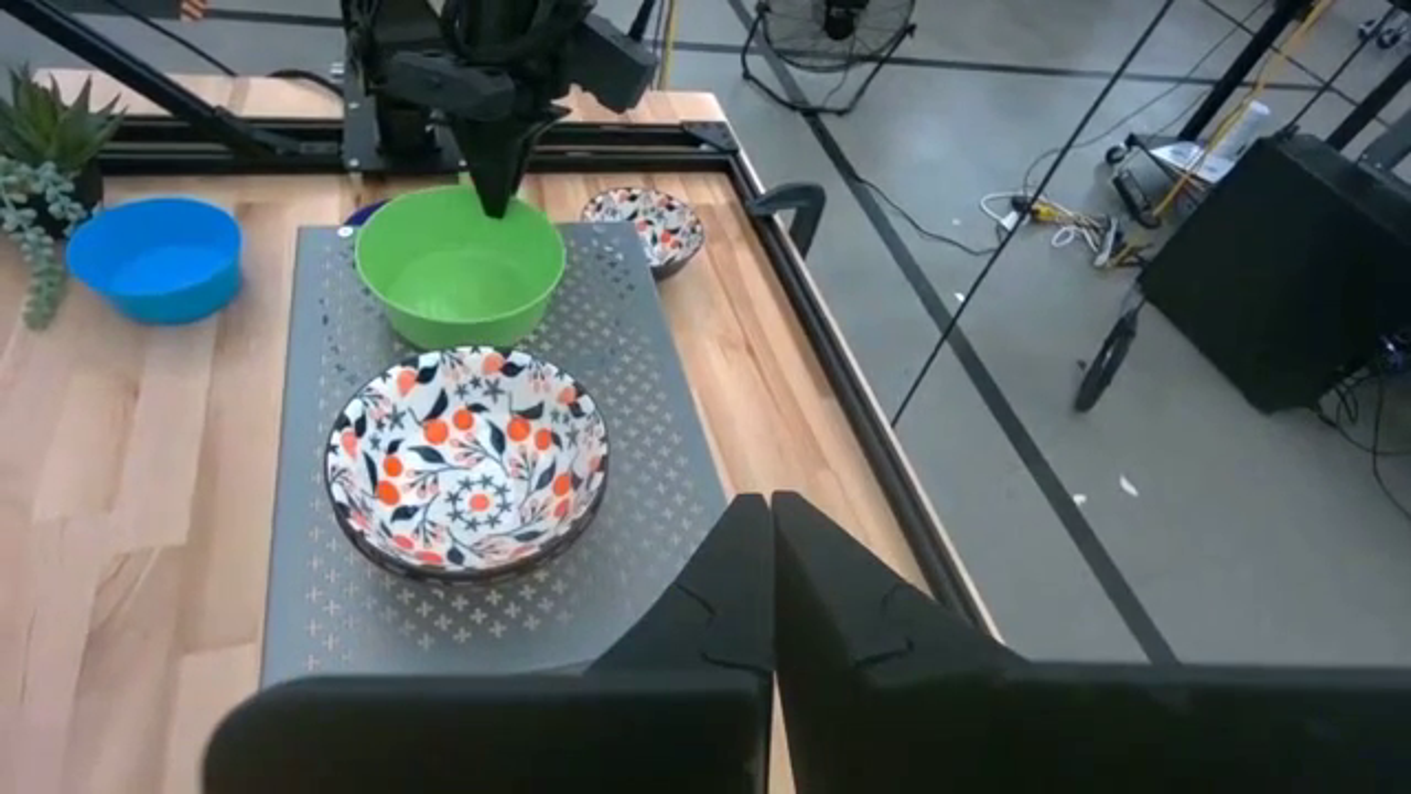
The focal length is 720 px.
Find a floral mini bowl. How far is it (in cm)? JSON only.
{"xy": [468, 442], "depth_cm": 36.0}
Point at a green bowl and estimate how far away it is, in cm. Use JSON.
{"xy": [457, 267], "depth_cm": 46.6}
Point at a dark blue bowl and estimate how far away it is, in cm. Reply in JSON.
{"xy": [155, 252], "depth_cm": 60.9}
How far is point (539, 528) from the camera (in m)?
0.337
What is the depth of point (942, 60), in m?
3.366
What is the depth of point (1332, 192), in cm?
188.8
